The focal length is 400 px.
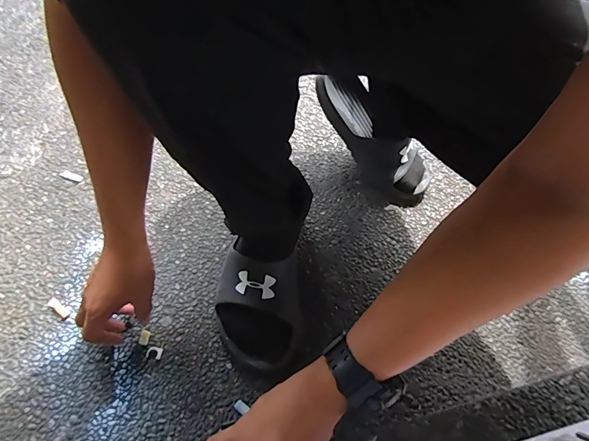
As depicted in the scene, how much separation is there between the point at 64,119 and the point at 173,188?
11.05 inches

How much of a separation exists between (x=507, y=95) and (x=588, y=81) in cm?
18.3

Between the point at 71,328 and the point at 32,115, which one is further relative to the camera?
the point at 32,115

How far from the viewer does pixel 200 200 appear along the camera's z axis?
2.220 ft

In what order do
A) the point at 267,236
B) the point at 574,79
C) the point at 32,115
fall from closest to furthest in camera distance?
the point at 574,79 → the point at 267,236 → the point at 32,115

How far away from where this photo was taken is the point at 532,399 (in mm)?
454

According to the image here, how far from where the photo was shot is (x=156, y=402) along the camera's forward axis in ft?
1.65

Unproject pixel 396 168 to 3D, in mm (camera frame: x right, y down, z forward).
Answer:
(175, -90, 681)

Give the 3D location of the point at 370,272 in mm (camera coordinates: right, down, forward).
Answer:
(119, 81, 617)

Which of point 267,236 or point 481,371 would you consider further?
point 481,371

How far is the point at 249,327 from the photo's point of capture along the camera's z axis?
0.54m

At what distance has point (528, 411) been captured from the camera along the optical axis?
1.460 ft

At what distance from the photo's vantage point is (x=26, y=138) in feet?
2.40

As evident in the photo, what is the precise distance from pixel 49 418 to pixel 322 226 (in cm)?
45.2

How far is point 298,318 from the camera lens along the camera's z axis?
1.801 ft

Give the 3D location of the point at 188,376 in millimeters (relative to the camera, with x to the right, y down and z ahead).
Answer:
(-139, 205, 521)

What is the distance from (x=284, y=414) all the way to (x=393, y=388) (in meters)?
0.09

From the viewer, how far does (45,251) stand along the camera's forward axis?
602mm

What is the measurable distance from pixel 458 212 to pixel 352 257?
32.8cm

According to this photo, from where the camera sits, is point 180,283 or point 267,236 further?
point 180,283

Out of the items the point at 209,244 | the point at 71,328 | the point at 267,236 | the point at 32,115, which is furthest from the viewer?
the point at 32,115

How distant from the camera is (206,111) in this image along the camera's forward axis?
0.30 m

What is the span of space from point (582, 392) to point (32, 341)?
0.69m
